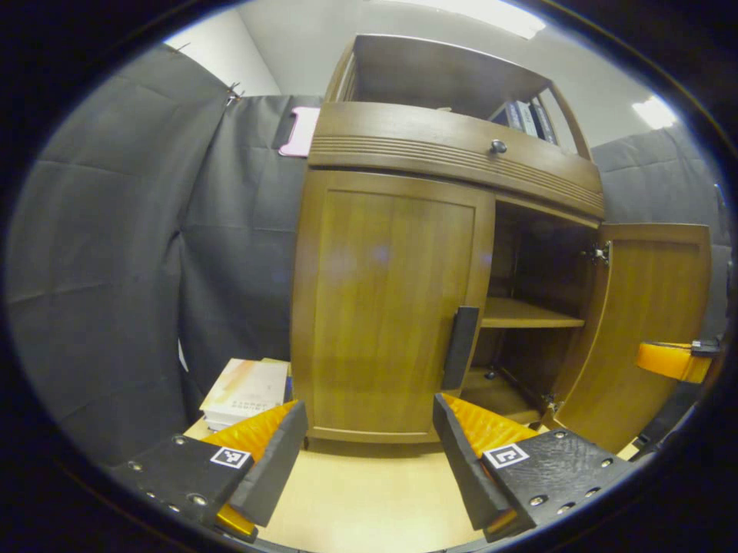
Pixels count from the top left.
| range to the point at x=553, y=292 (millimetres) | 501 |
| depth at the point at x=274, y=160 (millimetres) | 840 |
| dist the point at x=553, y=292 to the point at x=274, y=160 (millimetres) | 1091 |
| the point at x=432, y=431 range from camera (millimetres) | 381 |
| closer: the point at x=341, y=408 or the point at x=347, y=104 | point at x=347, y=104 |
